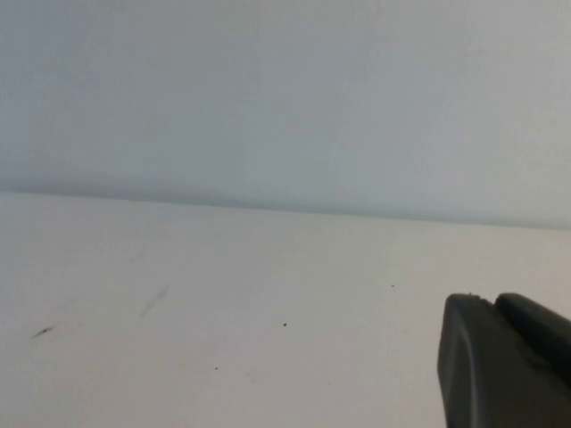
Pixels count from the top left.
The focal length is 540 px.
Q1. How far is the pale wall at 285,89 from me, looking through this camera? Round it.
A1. 70 centimetres

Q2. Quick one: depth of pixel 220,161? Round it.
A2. 76 centimetres

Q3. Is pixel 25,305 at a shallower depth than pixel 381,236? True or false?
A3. true

